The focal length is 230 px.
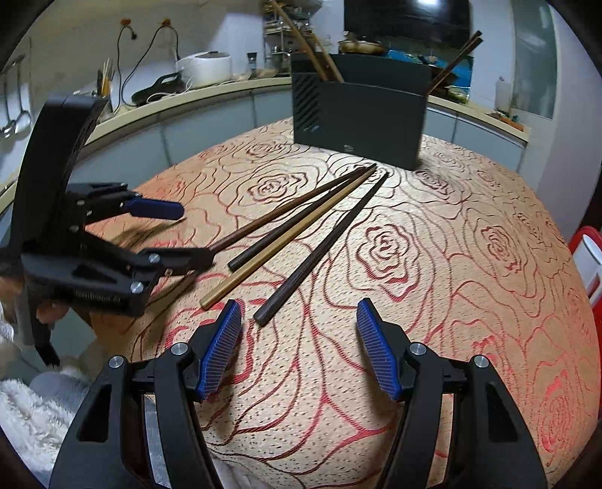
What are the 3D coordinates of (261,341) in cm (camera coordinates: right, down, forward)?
(-2.1, 5.3, 12.2)

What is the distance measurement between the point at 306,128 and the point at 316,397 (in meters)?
0.368

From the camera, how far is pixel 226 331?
3.79 inches

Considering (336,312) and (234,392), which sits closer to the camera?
(234,392)

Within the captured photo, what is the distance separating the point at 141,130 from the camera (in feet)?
1.665

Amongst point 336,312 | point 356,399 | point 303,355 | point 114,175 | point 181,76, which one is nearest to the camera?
point 356,399

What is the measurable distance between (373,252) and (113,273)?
176 mm

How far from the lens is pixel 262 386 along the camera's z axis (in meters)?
0.101

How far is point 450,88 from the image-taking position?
1.010 m

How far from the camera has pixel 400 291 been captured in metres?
0.145

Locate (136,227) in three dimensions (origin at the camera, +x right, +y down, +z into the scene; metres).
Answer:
(-0.176, -0.021, 0.205)

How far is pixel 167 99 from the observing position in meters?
0.521

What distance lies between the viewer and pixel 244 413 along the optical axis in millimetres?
90

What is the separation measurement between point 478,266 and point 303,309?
0.158m

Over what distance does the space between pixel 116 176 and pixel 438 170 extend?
2.574 feet

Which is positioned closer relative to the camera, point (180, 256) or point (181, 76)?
point (180, 256)

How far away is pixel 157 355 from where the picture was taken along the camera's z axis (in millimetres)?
109

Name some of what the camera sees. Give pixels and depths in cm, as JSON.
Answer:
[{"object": "slim black chopstick", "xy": [323, 248], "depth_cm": 17.2}]
